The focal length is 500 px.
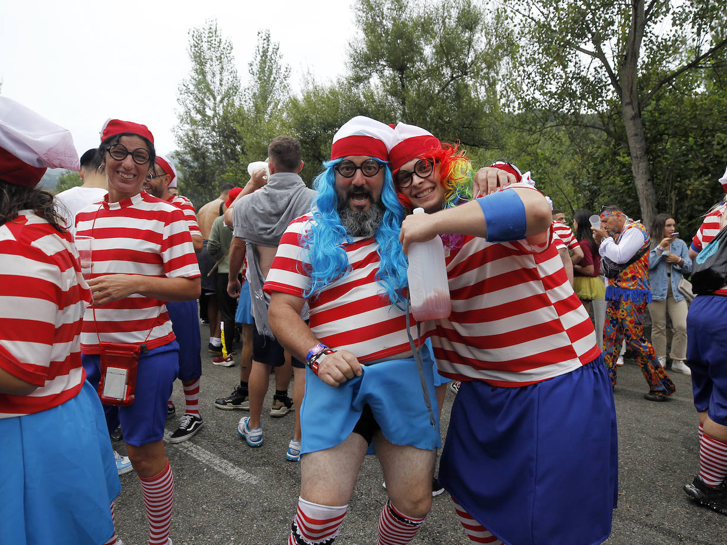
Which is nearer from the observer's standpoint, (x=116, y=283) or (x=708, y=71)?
(x=116, y=283)

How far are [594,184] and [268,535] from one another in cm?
968

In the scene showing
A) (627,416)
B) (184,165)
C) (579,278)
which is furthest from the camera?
(184,165)

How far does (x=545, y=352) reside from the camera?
162 centimetres

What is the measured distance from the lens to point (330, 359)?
1.58 metres

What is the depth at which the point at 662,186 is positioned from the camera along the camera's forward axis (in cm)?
888

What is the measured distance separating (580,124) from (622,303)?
19.4 ft

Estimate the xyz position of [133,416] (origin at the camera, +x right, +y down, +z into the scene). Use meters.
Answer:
(-1.00, 0.63, 2.24)

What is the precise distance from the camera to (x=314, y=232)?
1.75 metres

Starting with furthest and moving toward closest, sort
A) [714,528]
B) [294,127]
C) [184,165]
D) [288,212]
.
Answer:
[184,165] → [294,127] → [288,212] → [714,528]

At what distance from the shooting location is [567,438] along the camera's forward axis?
5.11ft

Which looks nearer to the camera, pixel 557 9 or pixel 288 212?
pixel 288 212

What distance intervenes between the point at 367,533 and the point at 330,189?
6.20 feet

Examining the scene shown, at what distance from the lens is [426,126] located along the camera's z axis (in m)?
17.4

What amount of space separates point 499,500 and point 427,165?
1.16m

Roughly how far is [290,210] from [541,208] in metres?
2.43

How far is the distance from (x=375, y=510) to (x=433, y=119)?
51.7 feet

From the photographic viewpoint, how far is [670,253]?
632cm

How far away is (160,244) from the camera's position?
2348 millimetres

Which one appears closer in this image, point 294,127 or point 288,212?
point 288,212

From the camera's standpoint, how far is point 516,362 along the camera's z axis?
5.39 ft

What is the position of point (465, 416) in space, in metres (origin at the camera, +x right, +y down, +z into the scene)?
(0.37, 0.52, 1.81)

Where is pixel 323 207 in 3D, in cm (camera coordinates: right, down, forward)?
(-14, -24, 184)
